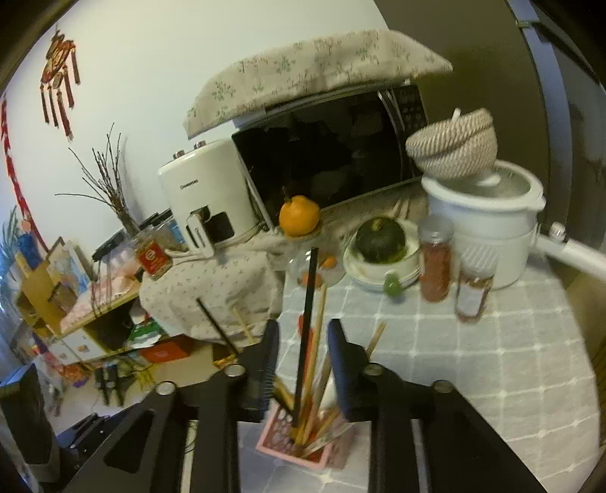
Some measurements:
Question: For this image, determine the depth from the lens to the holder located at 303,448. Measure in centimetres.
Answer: 20.3 cm

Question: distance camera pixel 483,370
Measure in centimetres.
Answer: 23.6 cm

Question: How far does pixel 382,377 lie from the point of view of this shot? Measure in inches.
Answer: 2.9 in

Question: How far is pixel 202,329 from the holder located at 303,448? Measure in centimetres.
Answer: 56.3 cm

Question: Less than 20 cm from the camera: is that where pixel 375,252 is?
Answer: no

